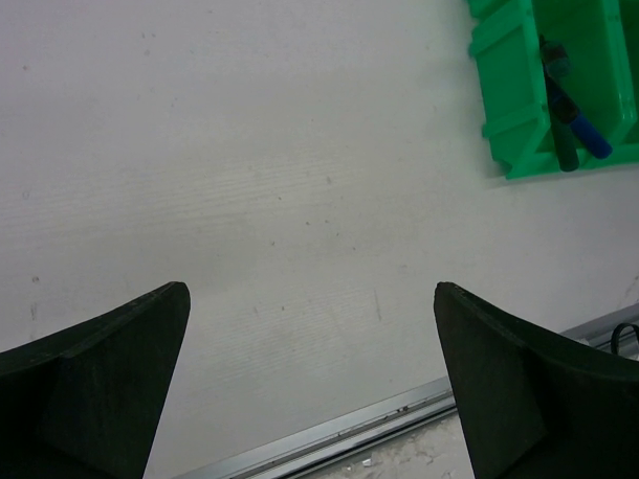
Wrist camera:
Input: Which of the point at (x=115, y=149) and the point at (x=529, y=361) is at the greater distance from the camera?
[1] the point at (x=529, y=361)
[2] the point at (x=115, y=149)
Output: 2
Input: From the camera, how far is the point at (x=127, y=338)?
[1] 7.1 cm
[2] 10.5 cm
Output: 2
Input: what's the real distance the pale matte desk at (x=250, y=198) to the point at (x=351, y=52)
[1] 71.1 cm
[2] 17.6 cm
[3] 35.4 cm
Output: 2
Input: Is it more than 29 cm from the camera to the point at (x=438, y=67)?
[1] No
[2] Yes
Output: 2
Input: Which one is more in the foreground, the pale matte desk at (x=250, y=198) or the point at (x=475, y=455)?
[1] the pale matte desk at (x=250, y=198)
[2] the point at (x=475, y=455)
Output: 2
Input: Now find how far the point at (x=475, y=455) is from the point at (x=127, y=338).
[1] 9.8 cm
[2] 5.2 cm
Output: 1
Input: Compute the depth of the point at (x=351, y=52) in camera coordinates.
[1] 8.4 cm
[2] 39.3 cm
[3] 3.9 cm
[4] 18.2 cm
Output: 2
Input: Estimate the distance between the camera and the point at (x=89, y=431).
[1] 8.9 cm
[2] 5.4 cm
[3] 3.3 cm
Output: 1
